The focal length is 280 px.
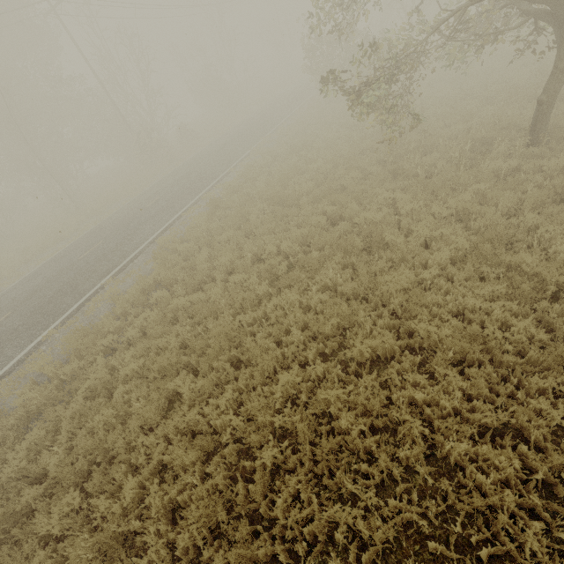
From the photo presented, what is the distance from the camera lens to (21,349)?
9.52m

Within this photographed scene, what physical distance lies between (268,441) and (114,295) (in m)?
7.74

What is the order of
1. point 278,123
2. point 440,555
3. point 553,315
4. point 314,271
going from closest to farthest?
1. point 440,555
2. point 553,315
3. point 314,271
4. point 278,123

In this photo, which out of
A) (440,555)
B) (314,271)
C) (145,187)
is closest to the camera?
(440,555)

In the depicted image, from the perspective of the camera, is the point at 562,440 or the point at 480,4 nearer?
the point at 562,440

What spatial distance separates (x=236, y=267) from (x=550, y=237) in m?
7.75

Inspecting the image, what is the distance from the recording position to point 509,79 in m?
14.6

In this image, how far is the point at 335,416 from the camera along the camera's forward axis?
5.02 meters

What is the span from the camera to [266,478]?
454 centimetres

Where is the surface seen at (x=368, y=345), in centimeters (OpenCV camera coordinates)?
(168, 123, 545)

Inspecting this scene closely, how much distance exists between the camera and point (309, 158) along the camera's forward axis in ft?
45.3

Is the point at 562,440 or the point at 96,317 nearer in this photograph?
the point at 562,440

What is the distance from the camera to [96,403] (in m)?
6.72

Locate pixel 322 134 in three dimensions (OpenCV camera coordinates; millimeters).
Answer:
(2502, -9013, 17219)

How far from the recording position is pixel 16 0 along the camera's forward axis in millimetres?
22078

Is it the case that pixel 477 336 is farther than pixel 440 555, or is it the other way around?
pixel 477 336

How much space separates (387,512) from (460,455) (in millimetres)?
1304

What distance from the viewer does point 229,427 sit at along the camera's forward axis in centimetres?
534

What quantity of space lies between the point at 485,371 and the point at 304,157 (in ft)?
44.6

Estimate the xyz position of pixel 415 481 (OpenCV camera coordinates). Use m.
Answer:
(1.94, 2.90, 4.09)

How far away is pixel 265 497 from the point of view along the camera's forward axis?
4.52 metres

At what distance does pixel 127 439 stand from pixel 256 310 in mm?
3969

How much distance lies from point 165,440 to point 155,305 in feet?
13.6
